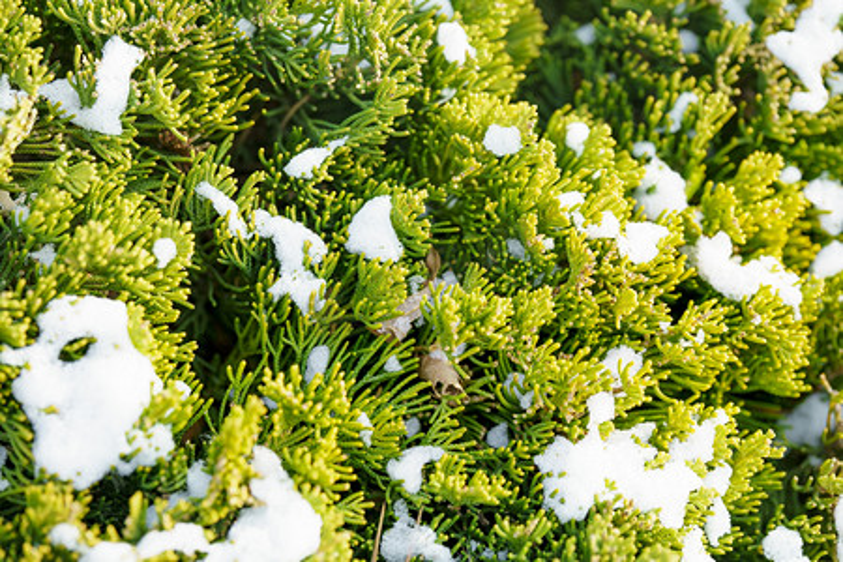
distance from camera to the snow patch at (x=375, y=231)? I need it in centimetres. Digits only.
49.9
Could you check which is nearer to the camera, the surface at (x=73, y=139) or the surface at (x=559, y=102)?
surface at (x=73, y=139)
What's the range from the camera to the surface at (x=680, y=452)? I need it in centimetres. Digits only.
49.5
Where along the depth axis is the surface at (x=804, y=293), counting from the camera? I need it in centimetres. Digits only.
55.1
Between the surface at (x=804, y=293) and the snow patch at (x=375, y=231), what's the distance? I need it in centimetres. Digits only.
23.1
